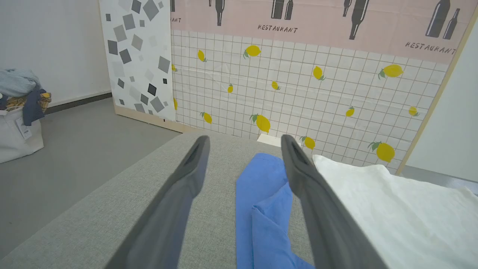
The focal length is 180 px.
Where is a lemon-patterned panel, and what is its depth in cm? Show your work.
Pixel: (298, 93)
Edges: (172, 80), (423, 118)
Size in pixels = sqrt((423 - 172)**2 + (118 - 80)**2) = 254 px
True size ~ 126.7 cm
Distance from the camera = focal length * true size / size in pixels = 180 * 126.7 / 254 = 89.8 cm
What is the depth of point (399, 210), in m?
0.298
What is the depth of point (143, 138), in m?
1.187
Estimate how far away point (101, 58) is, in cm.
159.3
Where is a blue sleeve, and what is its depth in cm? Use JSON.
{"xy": [261, 201], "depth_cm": 29.4}
